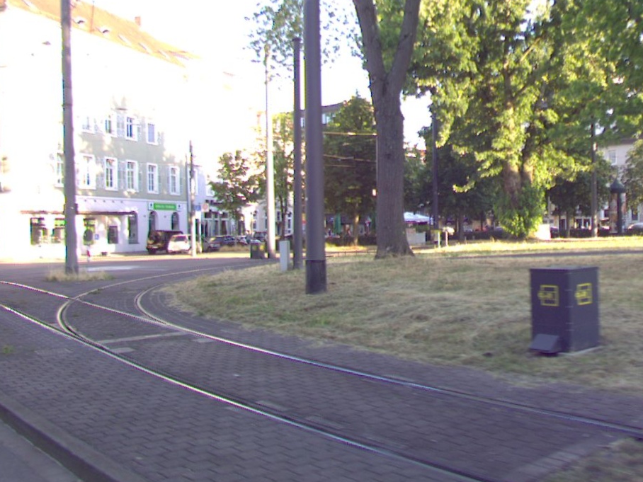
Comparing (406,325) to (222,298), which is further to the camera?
(222,298)

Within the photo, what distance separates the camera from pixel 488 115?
135 feet

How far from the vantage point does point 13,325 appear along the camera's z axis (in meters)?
13.6

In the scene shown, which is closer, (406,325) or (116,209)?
(406,325)

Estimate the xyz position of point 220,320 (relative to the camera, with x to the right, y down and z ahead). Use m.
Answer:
(-1.65, 1.32, 12.65)

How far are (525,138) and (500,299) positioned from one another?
104 feet

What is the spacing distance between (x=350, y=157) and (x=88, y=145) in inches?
857

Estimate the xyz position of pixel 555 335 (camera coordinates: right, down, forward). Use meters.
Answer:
(2.45, 0.97, 7.12)

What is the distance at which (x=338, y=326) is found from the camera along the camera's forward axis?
10.2 m

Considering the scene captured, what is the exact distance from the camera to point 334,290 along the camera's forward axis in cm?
1340

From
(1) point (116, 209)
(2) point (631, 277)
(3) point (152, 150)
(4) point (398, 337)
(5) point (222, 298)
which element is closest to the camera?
(4) point (398, 337)

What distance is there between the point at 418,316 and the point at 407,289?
2668 millimetres

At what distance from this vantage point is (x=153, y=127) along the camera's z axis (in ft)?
224

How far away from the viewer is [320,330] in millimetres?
10184

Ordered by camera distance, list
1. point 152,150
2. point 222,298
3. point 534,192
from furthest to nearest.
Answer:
point 152,150, point 534,192, point 222,298

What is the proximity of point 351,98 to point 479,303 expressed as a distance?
45.9 meters

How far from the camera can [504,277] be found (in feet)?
42.5

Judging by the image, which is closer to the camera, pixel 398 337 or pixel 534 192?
pixel 398 337

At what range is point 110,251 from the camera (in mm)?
62792

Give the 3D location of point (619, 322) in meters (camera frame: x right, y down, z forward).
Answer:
(3.55, 0.95, 7.96)

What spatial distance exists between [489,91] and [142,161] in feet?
123

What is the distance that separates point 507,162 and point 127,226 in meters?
39.4

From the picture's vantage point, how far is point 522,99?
3629 cm
